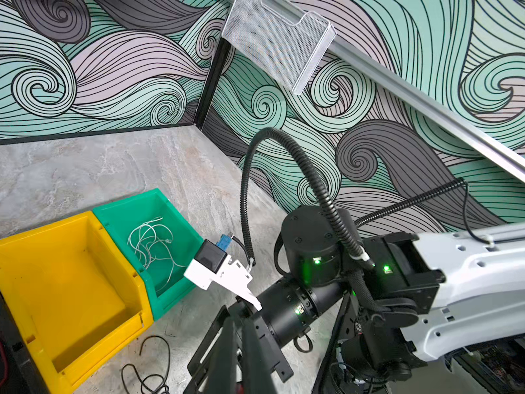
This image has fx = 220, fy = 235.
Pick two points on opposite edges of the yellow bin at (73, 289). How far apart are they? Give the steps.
Physical size ≈ 18.2 cm
Edges: (42, 226), (107, 360)
Apparent size = √((107 − 42)² + (360 − 226)²) = 149 px
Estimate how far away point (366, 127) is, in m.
0.584
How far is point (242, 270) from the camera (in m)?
0.257
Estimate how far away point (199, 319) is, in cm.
38.4
